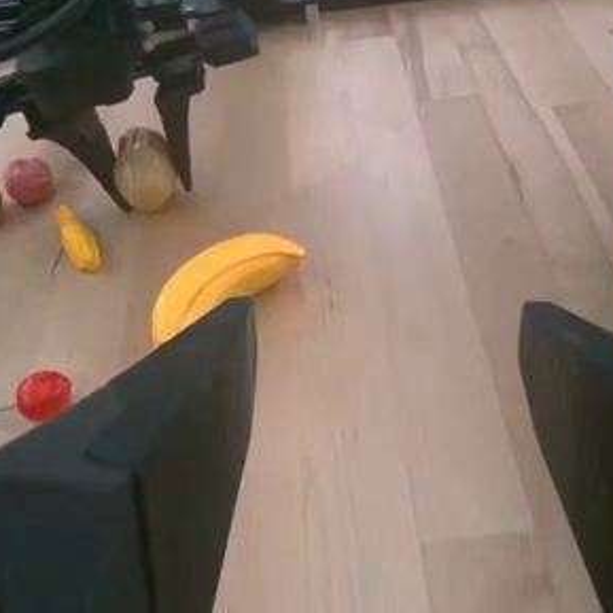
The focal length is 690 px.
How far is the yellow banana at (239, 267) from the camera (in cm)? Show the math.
Real size ≈ 8.1 cm
Endpoints: (153, 311), (289, 242)
Size in pixels = √((289 - 153)² + (311 - 242)²) = 153 px
Depth = focal length · real size / size in pixels = 690 · 8.1 / 153 = 36.5 cm
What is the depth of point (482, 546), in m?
0.275
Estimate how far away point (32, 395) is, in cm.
32.5
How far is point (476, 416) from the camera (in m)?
0.319
